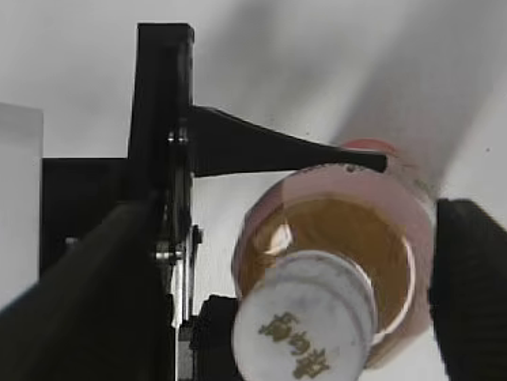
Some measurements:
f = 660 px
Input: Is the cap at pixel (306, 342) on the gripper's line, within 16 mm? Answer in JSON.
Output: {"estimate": false}
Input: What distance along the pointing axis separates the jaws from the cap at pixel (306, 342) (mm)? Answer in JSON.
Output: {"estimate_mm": 15}
